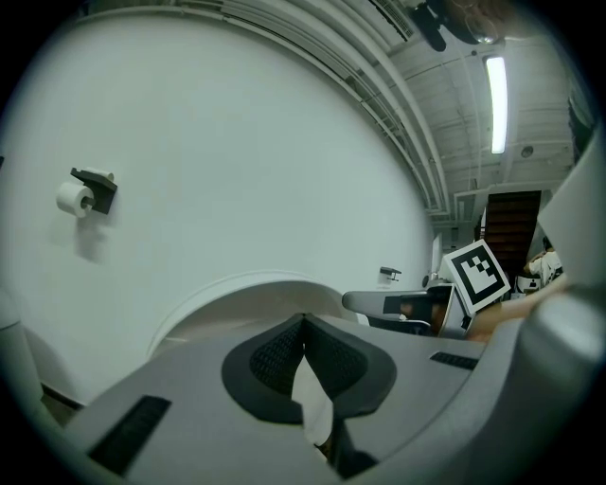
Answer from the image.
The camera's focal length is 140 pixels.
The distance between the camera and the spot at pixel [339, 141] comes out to 80.9 centimetres.
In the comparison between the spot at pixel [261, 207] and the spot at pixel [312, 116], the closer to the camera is the spot at pixel [261, 207].
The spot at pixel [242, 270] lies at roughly 49.0 centimetres from the camera.
